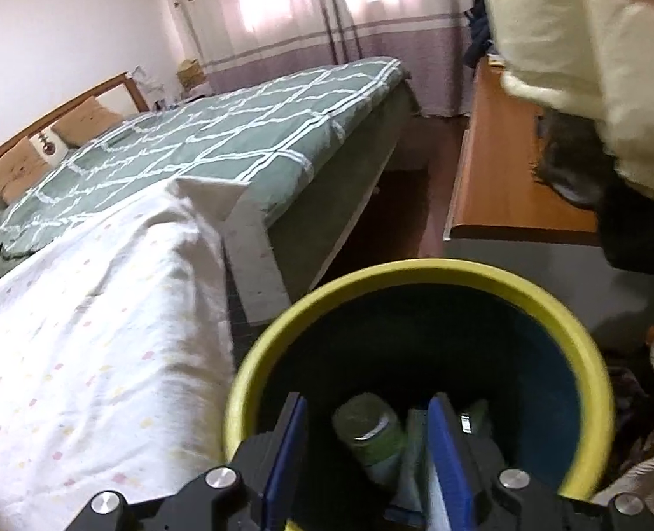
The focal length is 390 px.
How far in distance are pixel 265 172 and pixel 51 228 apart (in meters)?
0.98

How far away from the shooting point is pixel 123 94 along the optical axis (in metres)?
2.60

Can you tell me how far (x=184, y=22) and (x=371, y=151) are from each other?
2.66m

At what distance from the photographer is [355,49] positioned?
2.57 meters

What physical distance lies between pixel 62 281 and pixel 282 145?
77.7 centimetres

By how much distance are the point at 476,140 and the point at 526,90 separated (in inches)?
22.80

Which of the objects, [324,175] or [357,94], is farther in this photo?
[357,94]

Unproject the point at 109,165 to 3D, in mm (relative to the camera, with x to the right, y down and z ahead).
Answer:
(-1145, -549, 1778)

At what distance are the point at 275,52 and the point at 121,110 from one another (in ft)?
4.20

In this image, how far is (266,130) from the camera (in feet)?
3.95

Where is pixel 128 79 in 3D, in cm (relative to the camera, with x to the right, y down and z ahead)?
(-162.9, -153.8, 263.1)

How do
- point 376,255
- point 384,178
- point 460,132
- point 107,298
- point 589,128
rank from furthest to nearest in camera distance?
point 460,132
point 384,178
point 376,255
point 589,128
point 107,298

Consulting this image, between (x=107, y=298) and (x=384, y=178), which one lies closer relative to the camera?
(x=107, y=298)

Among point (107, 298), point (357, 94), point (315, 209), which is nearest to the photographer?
point (107, 298)

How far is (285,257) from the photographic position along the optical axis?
96.9 cm

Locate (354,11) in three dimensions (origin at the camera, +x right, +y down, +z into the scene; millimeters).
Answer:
(146, -1883, 2441)

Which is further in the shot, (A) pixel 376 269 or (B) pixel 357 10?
(B) pixel 357 10

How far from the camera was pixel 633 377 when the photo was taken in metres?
0.47

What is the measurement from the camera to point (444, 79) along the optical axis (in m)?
2.42

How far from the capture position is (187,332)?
0.26 meters

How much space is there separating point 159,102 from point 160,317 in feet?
11.03

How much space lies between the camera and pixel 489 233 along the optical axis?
1.739 ft

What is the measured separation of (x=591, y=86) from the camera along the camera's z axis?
0.19 metres
